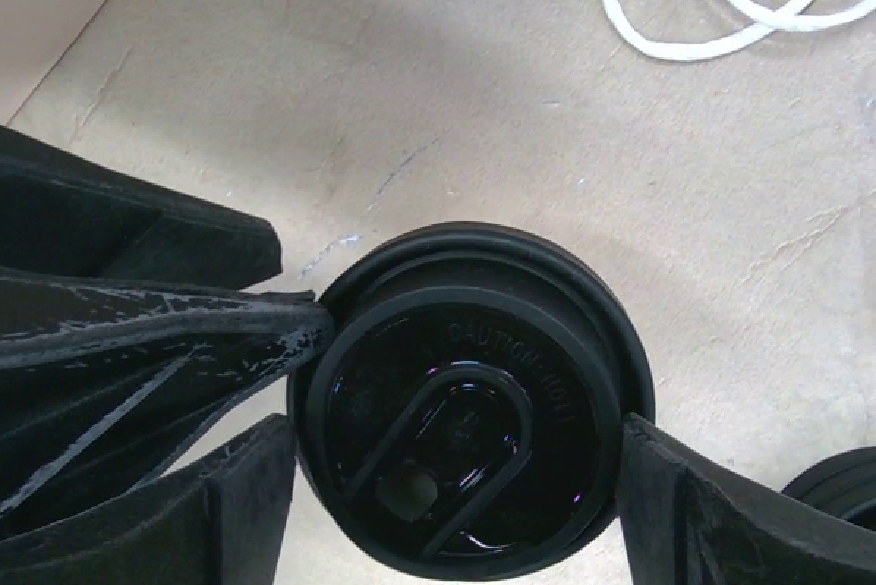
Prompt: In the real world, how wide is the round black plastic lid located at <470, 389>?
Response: Approximately 6.8 cm

